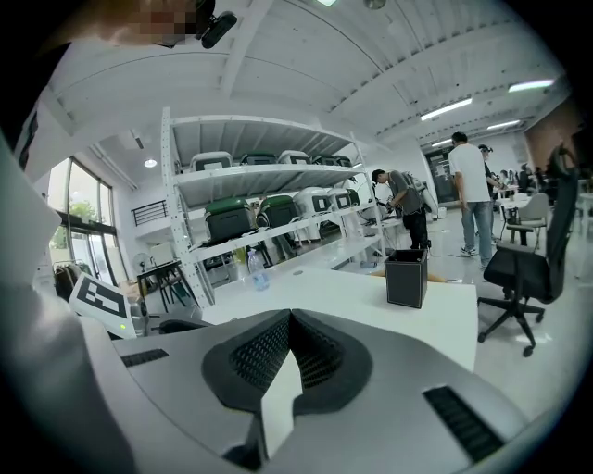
Query: Please tell me whether pixel column 381, row 162 or the black square holder at column 405, row 277 is farther from the camera.
A: pixel column 381, row 162
B: the black square holder at column 405, row 277
Result: A
Query: Pixel column 184, row 155 or pixel column 355, row 132: which one is farther away from the camera?
A: pixel column 355, row 132
B: pixel column 184, row 155
Result: A
Query: how far between the black square holder at column 405, row 277 and pixel column 263, row 176
A: 49.6 cm
B: 103.2 cm
Result: B
Query: Find the depth of pixel column 413, row 281.
A: 52.1 cm
B: 23.9 cm
Result: B
